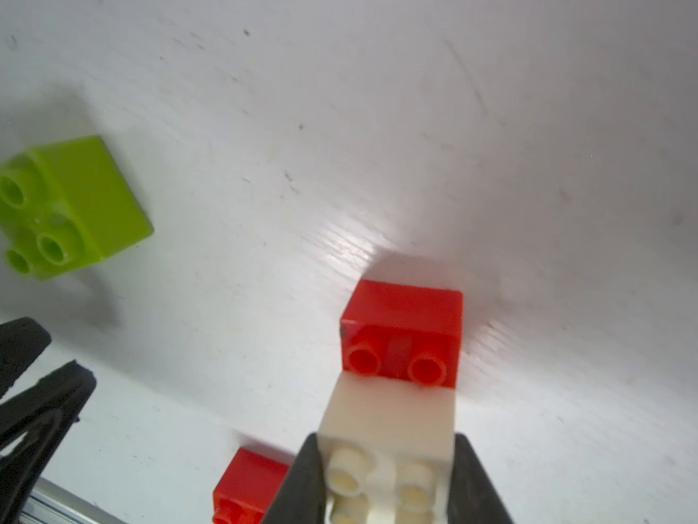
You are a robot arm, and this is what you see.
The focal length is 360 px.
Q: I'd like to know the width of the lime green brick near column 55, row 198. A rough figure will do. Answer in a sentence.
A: The lime green brick near column 55, row 198 has a width of 3cm.
